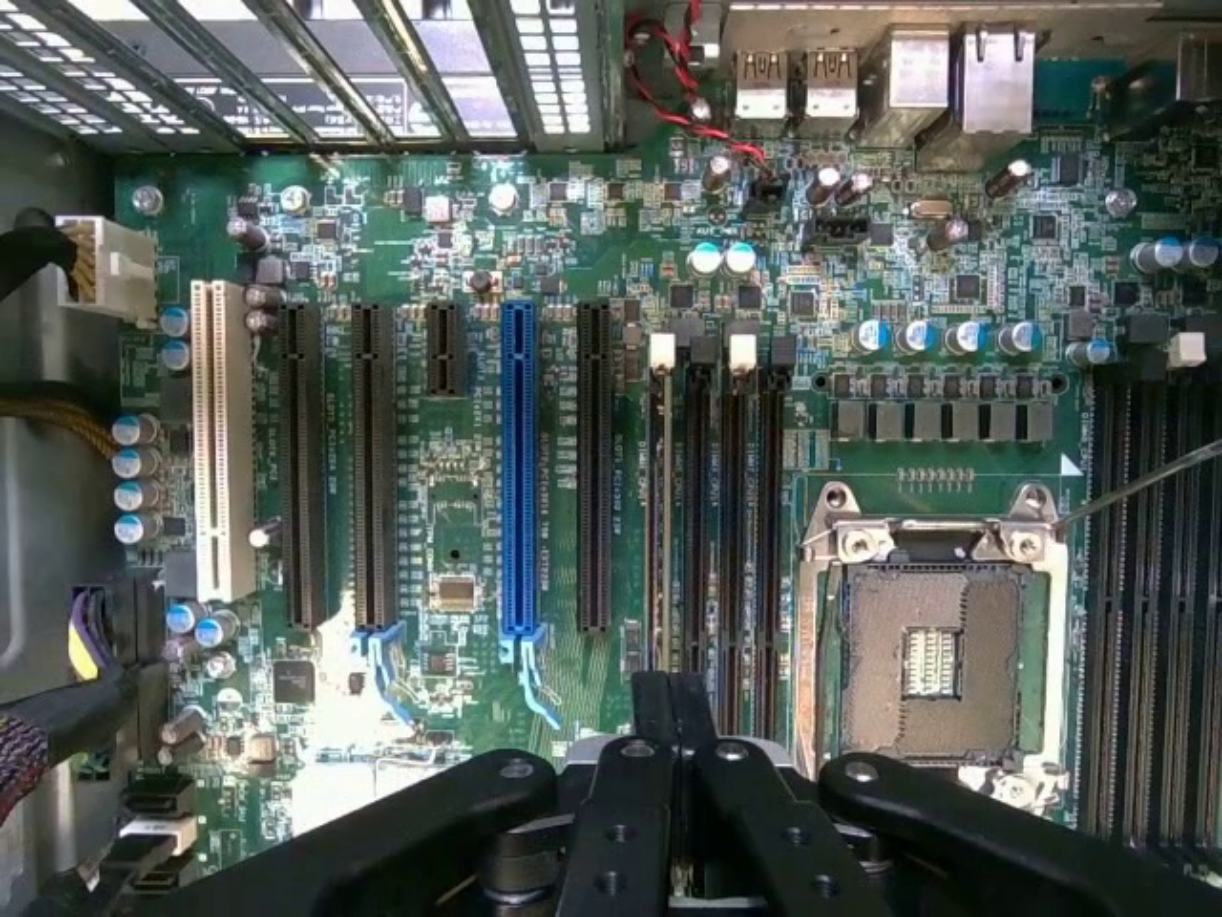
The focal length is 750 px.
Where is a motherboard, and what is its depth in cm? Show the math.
Pixel: (520, 430)
Opposite edges: (126, 494), (1093, 441)
Size in the image = sqrt((1093 - 126)^2 + (494 - 441)^2) = 968 px
True size: about 26.9 cm
Depth = focal length * true size / size in the image = 750 * 26.9 / 968 = 20.8 cm
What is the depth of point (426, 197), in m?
0.209
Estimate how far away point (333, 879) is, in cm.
7.6
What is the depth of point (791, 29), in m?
0.178
